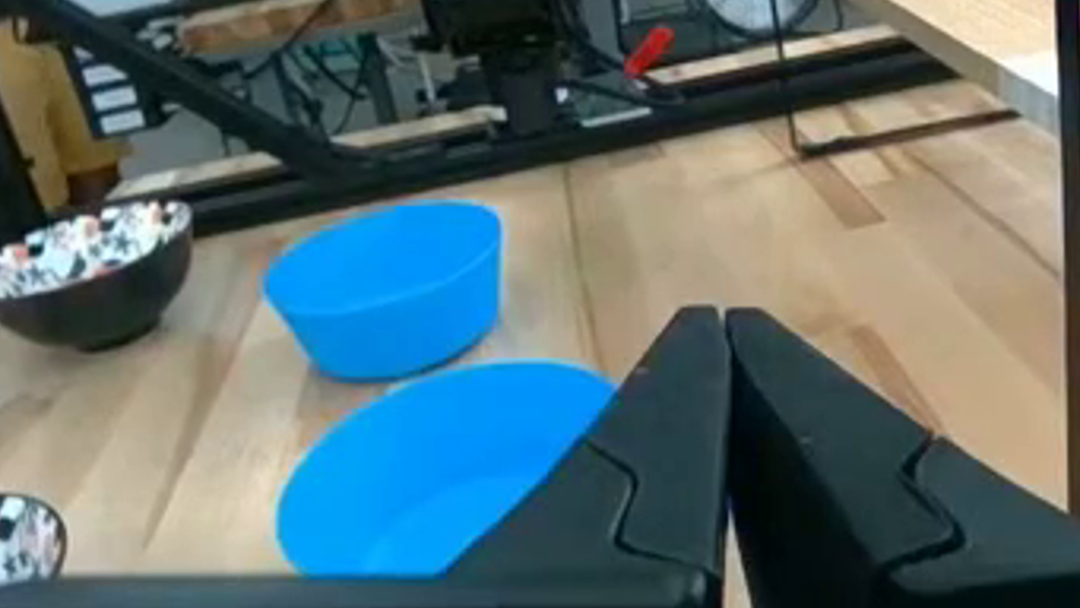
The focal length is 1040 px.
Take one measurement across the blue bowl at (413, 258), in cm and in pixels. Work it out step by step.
True size ~ 10.1 cm
Opposite edges: (288, 328), (498, 258)
Size in pixels = sqrt((498 - 288)**2 + (328 - 258)**2) = 221 px
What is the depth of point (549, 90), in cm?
72.9
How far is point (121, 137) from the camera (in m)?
1.803
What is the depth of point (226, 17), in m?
1.677
